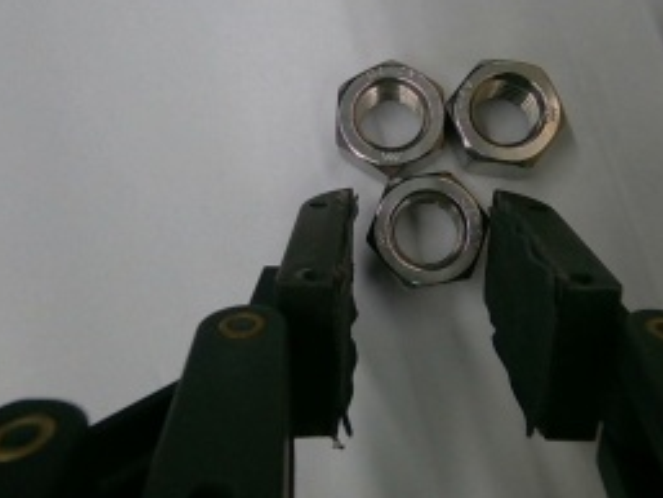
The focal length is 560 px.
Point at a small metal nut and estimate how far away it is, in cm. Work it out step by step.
Position in the image: (432, 187)
Edges: (409, 286), (446, 173)
Size in the image = √((446 - 409)² + (286 - 173)²) = 119 px
Real size ≈ 2.4 cm
Distance = focal length × real size / size in the image = 560 × 2.4 / 119 = 11.3 cm
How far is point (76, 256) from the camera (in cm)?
12.0
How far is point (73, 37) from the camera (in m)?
0.13
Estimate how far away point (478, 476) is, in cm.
11.0
